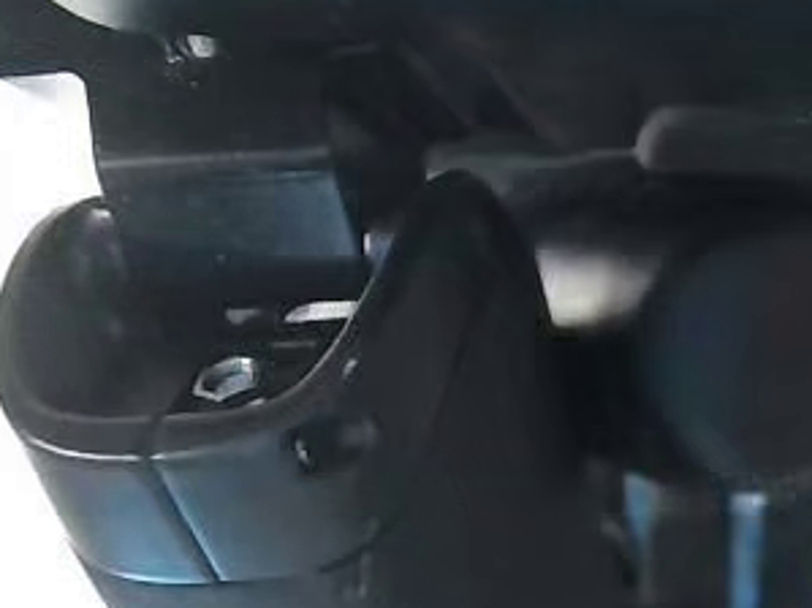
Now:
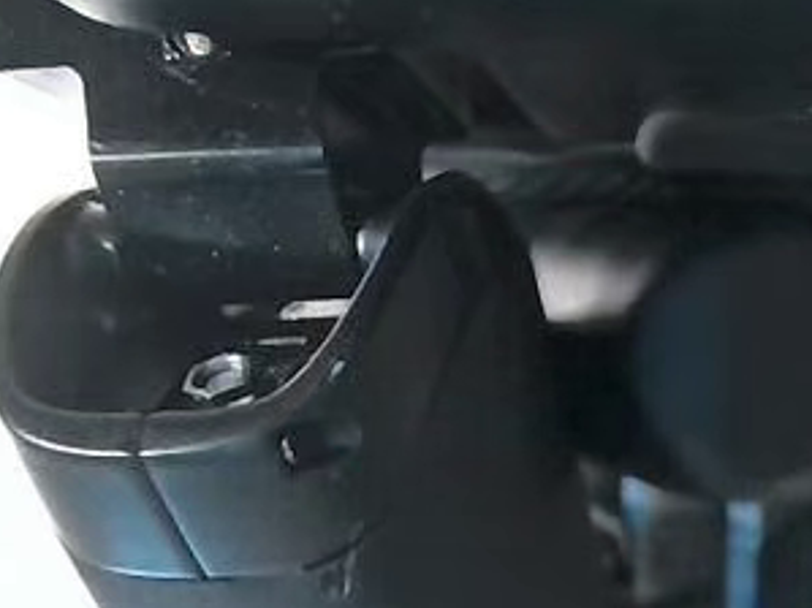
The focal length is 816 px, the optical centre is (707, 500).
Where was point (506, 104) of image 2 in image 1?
on the gripper
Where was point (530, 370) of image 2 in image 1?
on the gripper
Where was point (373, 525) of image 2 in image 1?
on the gripper
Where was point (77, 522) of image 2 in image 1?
on the gripper
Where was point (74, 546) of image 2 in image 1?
on the gripper
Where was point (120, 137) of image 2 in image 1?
on the gripper
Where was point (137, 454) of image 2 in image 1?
on the gripper
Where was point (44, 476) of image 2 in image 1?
on the gripper
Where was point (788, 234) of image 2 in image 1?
on the gripper
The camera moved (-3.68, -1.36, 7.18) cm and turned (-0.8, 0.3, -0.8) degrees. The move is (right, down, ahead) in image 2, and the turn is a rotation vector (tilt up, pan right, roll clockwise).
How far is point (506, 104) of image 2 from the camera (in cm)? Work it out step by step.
Match in image 1: it moves with the camera, so can't triangulate
Depth ≈ 6.9 cm
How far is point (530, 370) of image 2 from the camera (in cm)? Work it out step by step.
Match in image 1: it moves with the camera, so can't triangulate
Depth ≈ 7.1 cm
